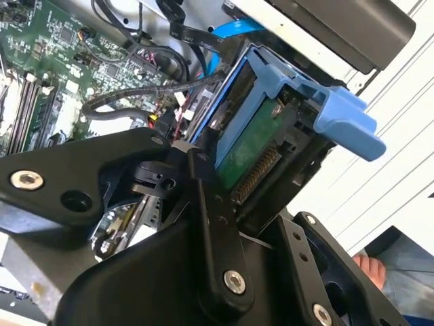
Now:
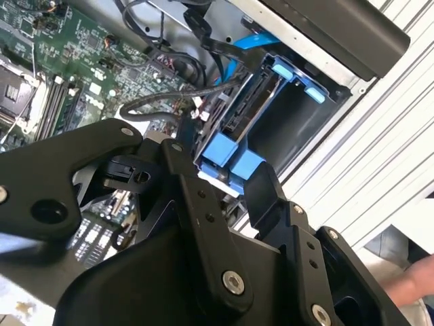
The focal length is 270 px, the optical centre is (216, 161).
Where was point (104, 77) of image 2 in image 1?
[80, 74]
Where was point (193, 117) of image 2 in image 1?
[176, 116]
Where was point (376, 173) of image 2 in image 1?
[375, 173]
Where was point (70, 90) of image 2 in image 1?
[43, 89]
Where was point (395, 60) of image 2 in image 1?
[398, 50]
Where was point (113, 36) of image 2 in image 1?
[88, 28]
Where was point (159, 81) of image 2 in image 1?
[140, 77]
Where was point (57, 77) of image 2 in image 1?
[28, 75]
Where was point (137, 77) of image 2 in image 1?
[117, 73]
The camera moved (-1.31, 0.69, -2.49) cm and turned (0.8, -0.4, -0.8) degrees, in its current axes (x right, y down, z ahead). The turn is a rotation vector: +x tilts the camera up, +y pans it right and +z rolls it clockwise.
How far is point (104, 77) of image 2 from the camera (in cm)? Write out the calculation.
In image 1: (80, 74)
Lens distortion: small
Without the rotation = (80, 74) rotated by (-0.8, 0.4, 0.8) degrees = (84, 77)
Shift in x = 84 - 104 = -20 px
Pixels from centre = 84 - 216 = -132 px
Depth = (focal length × move right - pixels from centre × move ahead) / shift = (270 × (-1.31) - (-132) × (-2.49)) / (-20) = (-353.7 - 328.68) / (-20) = -682.38 / (-20) = 34.1 cm
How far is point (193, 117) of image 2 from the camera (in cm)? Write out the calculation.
In image 1: (176, 116)
Lens distortion: small
Without the rotation = (176, 116) rotated by (-0.8, 0.4, 0.8) degrees = (179, 119)
Shift in x = 179 - 193 = -14 px
Pixels from centre = 179 - 216 = -37 px
Depth = (focal length × move right - pixels from centre × move ahead) / shift = (270 × (-1.31) - (-37) × (-2.49)) / (-14) = (-353.7 - 92.13) / (-14) = -445.83 / (-14) = 31.8 cm
